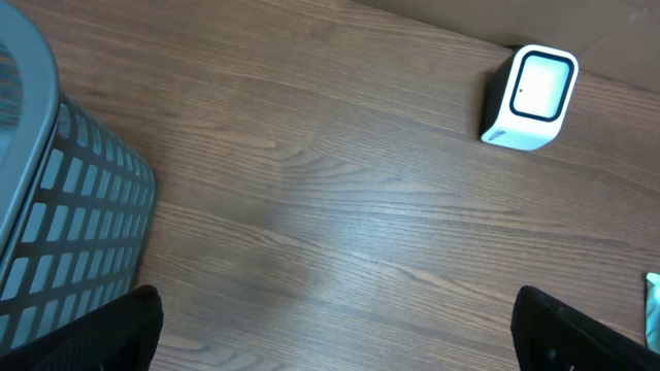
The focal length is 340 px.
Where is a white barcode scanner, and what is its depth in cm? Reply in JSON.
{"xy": [532, 81], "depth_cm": 43.9}
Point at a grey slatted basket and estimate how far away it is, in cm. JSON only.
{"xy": [76, 179], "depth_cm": 24.9}
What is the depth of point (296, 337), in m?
0.440
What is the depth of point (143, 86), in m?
0.475
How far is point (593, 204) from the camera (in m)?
0.504
